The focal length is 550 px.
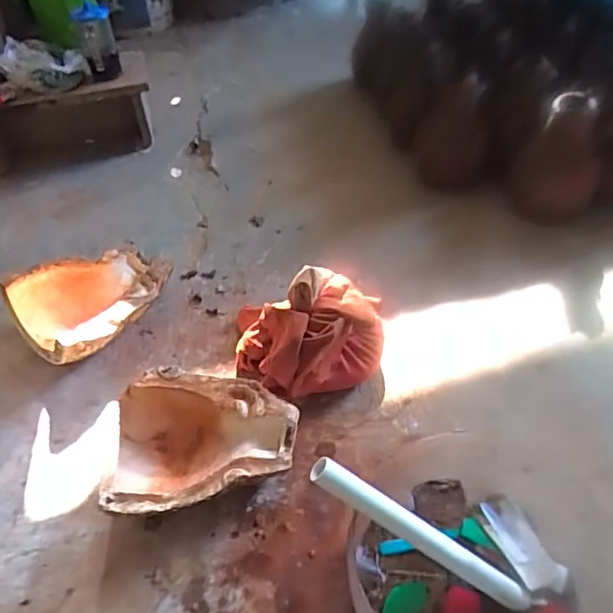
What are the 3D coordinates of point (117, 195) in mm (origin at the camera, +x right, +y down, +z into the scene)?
(-388, -228, 1136)

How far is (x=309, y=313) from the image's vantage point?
2.433 feet

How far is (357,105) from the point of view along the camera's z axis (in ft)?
3.853

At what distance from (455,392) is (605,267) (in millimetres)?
347

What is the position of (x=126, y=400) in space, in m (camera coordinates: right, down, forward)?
(-0.233, 0.122, 0.717)

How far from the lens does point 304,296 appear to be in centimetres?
74.5

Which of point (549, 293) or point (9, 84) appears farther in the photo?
point (9, 84)

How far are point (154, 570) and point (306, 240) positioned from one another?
57.9cm

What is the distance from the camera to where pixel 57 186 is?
1.156m

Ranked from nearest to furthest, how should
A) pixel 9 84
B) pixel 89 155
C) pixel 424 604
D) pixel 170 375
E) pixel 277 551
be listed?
pixel 424 604 → pixel 277 551 → pixel 170 375 → pixel 9 84 → pixel 89 155

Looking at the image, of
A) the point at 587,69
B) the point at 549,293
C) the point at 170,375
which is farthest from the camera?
the point at 587,69

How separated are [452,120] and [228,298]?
587 millimetres

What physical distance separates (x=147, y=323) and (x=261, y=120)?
0.595 metres

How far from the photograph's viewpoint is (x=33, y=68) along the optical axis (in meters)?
1.121

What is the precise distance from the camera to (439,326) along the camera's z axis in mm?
887

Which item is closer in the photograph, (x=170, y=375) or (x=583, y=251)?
(x=170, y=375)

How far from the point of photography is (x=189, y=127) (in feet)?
4.434

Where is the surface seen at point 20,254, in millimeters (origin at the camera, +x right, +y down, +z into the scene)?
(-522, -96, 1015)

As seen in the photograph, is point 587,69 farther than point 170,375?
Yes

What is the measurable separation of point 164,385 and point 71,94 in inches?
30.93

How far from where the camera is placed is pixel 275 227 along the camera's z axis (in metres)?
1.035

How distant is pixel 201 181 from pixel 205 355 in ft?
1.524

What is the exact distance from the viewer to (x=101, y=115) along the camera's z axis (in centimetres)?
120.1
